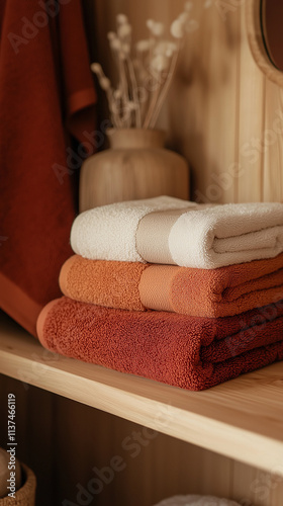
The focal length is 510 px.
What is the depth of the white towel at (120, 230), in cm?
70.8
